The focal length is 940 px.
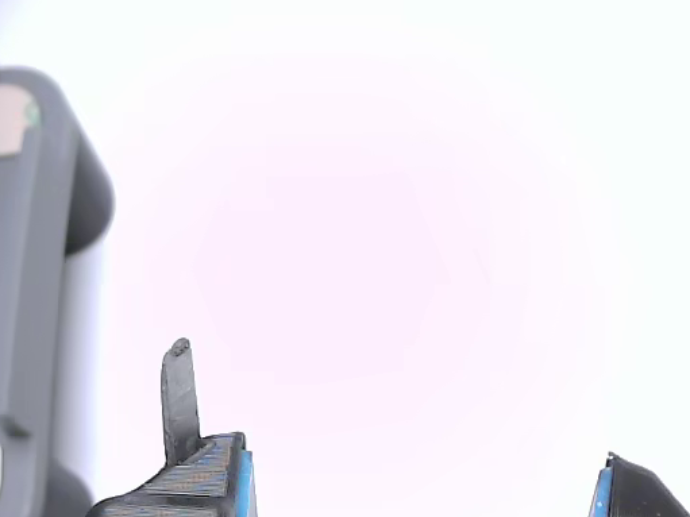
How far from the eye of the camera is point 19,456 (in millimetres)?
232

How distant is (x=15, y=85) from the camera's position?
281 mm

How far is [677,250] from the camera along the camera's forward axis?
0.299 metres

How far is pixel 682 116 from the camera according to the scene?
12.63 inches
